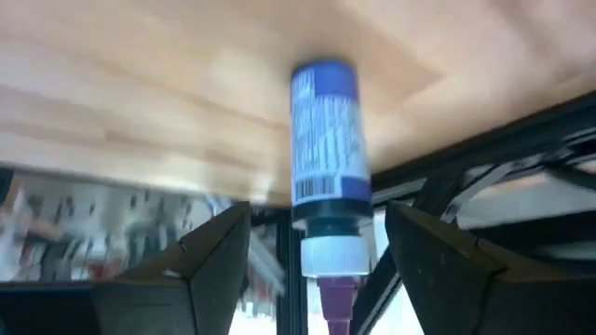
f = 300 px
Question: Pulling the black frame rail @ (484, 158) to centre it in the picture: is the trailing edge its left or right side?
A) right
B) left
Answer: A

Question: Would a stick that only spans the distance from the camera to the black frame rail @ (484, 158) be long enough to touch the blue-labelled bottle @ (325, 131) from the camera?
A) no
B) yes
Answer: B

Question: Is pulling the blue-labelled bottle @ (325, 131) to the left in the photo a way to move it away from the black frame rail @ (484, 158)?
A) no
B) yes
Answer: B

